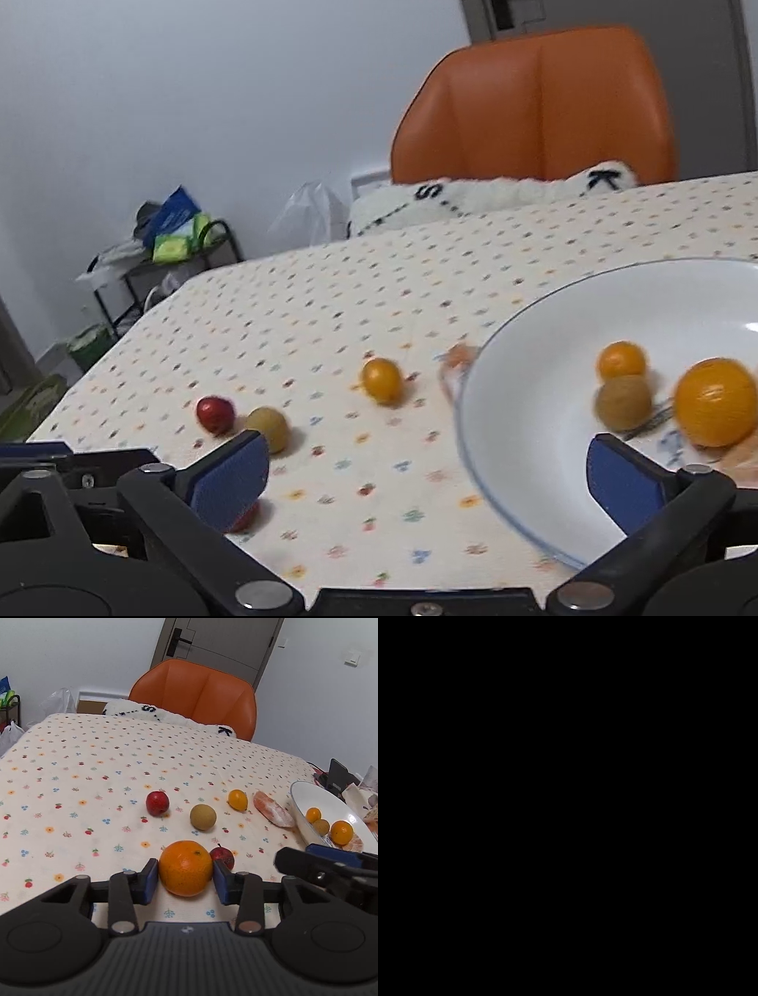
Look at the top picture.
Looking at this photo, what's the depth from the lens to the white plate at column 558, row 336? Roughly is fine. 27cm
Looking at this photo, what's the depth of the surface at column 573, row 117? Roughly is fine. 74cm
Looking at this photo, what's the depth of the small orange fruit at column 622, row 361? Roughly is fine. 23cm
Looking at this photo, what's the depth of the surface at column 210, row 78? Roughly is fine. 175cm
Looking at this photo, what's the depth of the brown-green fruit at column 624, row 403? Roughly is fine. 22cm
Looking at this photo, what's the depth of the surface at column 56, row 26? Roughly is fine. 173cm
